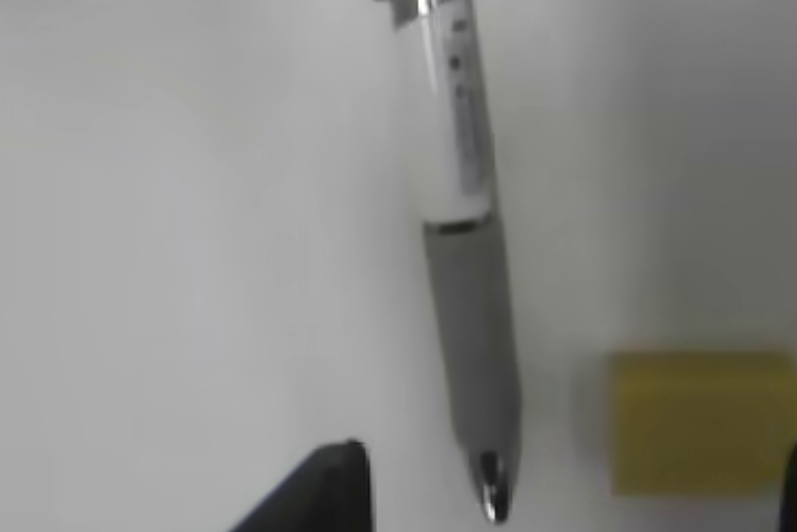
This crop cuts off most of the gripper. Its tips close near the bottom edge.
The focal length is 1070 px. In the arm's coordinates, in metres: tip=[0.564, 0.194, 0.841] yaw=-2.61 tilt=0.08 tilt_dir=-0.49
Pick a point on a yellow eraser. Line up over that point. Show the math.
Yellow eraser: at (708, 425)
Where the gripper would land: (582, 313)
Gap right in the image ≈ 0.021 m
Gap up in the image ≈ -0.016 m
Image right, in the arm's axes = (cos(yaw), sin(yaw)) = (cos(-2.61), sin(-2.61)) = (-0.862, -0.507)
Image up, in the arm's axes = (-sin(yaw), cos(yaw)) = (0.507, -0.862)
Move = gap right × image right + gap up × image up = 0.021 × (-0.862, -0.507) + (-0.016) × (0.507, -0.862) = (-0.026, 0.003) m
New position = tip + move = (0.564, 0.194) + (-0.026, 0.003) = (0.538, 0.197) m
Length of the move = √((-0.026)² + 0.003²) = 0.026 m
Lined up to begin with (within 0.02 m)? 0.026 ≥ 0.02, so no
